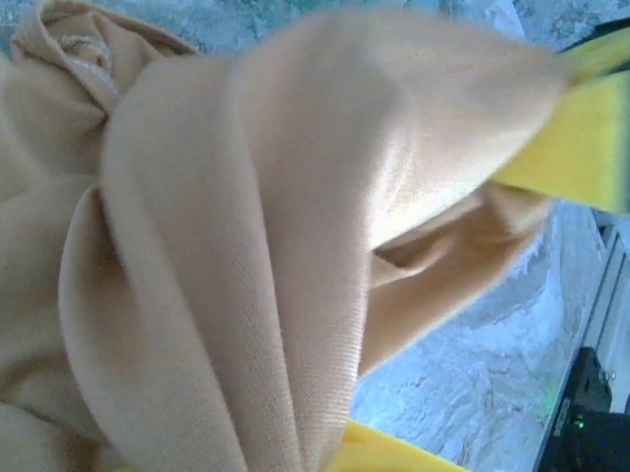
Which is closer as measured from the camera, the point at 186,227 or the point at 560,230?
the point at 186,227

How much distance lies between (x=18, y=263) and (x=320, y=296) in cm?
10.5

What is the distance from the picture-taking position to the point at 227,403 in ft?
0.203

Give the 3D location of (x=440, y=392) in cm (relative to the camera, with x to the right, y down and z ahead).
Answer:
(8.1, 10.2, 33.4)

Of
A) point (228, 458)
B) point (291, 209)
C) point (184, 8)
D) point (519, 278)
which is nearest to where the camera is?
point (228, 458)

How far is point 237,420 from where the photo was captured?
61mm

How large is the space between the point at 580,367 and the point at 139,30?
0.475m

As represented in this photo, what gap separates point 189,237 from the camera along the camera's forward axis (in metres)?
0.075

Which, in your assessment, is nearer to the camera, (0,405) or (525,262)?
(0,405)

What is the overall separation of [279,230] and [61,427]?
10.4cm

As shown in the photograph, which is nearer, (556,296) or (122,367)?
(122,367)

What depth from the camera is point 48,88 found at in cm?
17.3

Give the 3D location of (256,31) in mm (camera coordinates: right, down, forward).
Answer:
(-32, -108, 270)

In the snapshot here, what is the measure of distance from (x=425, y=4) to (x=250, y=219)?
0.387 meters

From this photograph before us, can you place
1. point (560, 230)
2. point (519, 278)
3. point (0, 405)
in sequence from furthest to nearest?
1. point (560, 230)
2. point (519, 278)
3. point (0, 405)

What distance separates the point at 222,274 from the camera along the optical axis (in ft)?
0.235

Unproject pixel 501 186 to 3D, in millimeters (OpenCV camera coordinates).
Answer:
(52, -14, 146)

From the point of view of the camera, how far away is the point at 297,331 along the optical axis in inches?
2.76

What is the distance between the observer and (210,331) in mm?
68

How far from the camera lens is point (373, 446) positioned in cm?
7.5

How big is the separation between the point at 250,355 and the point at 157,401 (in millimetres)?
13

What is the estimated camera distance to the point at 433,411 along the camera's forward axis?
0.326m

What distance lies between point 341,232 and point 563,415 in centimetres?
45.4
